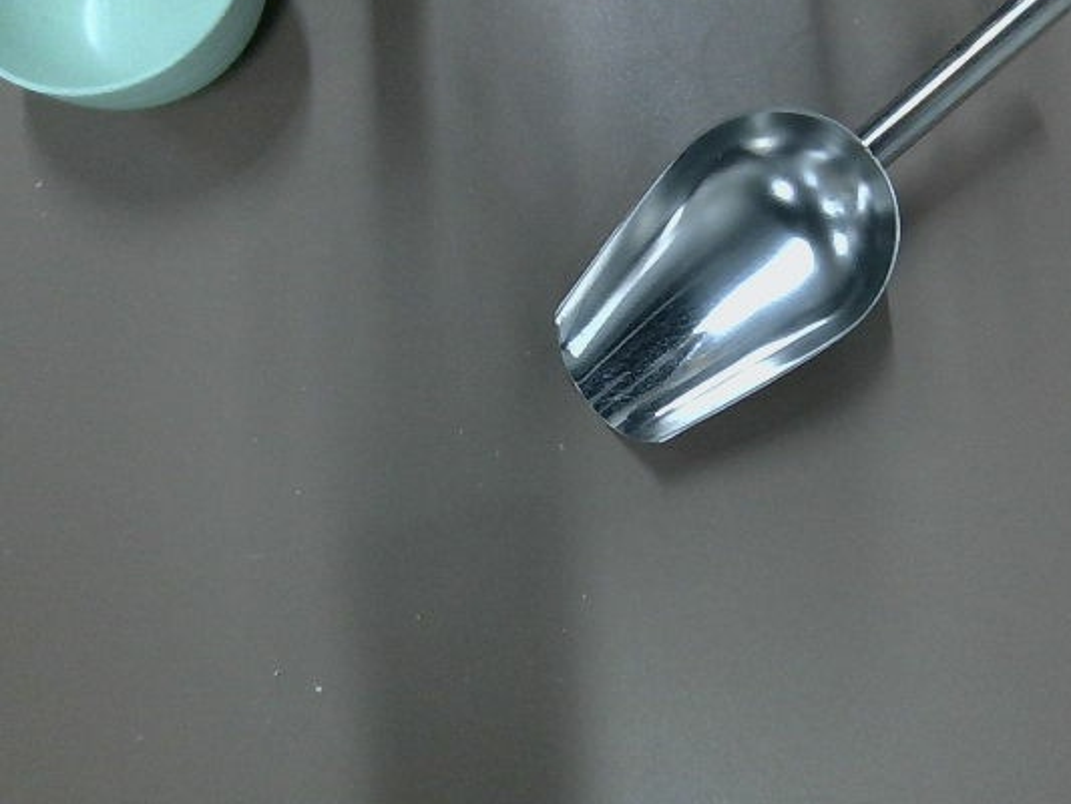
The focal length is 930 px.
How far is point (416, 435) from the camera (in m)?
0.396
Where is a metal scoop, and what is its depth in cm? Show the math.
Position in the image: (756, 252)
Edges: (596, 412), (997, 11)
Size in the image = sqrt((997 - 596)^2 + (412 - 11)^2) = 567 px
Physical size: about 21.5 cm
Distance from the camera = focal length * physical size / size in the image = 930 * 21.5 / 567 = 35.3 cm
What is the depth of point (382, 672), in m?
0.386
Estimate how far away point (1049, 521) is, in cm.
37.4
